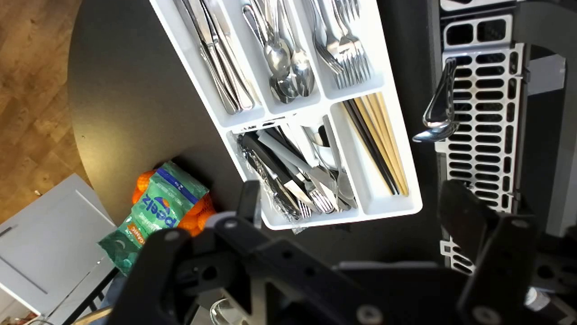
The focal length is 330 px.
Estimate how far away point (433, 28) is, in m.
0.32
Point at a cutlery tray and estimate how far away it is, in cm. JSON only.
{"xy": [271, 113], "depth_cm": 51.1}
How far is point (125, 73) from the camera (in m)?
0.59
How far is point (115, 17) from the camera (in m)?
0.53
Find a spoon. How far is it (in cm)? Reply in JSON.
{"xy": [301, 68], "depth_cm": 48.1}
